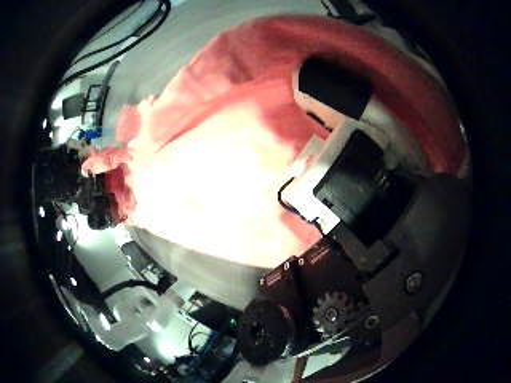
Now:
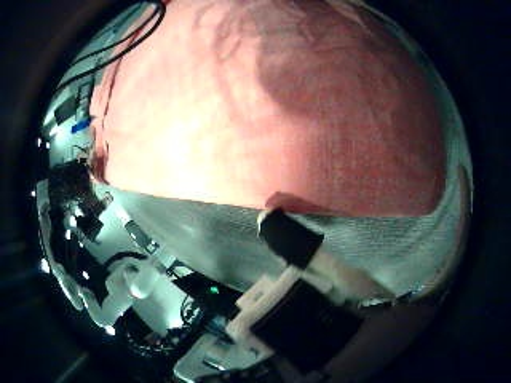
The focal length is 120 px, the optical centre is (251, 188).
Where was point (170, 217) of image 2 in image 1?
[247, 273]
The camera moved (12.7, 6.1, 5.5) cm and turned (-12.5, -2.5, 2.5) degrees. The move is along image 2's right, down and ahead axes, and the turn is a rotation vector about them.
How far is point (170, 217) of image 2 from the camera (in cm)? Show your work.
In image 1: (247, 273)
Lens distortion: too large to triangulate
Depth ≈ 15.2 cm
